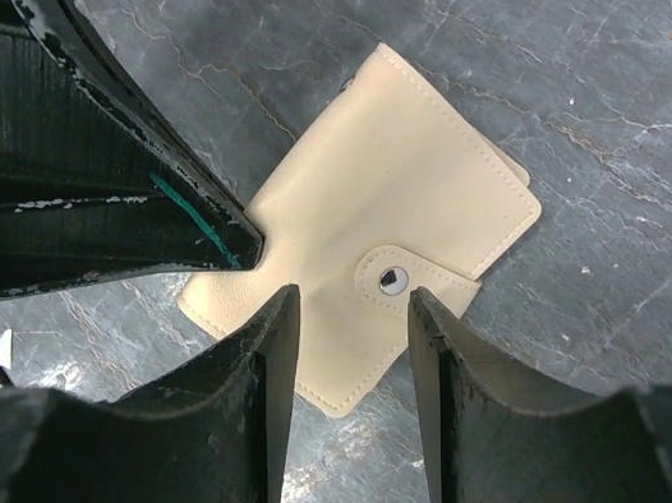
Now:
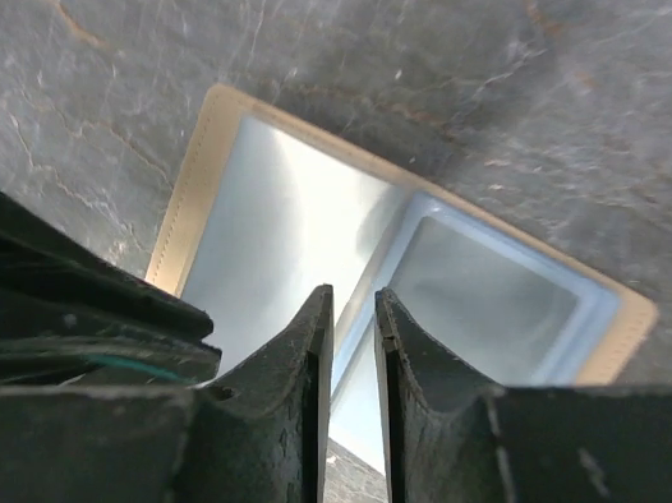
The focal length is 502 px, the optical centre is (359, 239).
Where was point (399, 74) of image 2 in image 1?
[572, 101]
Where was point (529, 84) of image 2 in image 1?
out of view
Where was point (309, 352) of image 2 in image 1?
on the gripper
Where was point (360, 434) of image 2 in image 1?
hidden
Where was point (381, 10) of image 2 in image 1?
[567, 42]
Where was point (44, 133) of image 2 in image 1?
[149, 63]
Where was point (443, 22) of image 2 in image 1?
[622, 67]
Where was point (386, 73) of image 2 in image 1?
[560, 97]
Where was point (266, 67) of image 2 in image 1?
[440, 61]
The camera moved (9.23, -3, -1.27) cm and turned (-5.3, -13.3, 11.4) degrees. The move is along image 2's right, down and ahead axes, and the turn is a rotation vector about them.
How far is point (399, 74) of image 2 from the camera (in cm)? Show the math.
Same point in image 1: (572, 101)
Lens distortion: small
With the camera's turn undone = (572, 101) rotated by (5.3, 13.3, -11.4) degrees = (694, -33)
Disparity in x = 694 - 399 = 295 px
Pixels from centre = 694 - 359 = 335 px
Depth = (focal length * move right - pixels from centre * move ahead) / disparity = (502 * 9.23 - 335 * (-1.27)) / 295 = (4633.46 - (-425.45)) / 295 = 5058.91 / 295 = 17.1 cm
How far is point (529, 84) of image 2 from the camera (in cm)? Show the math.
Same point in image 1: out of view, so can't triangulate
Depth: about 15.7 cm
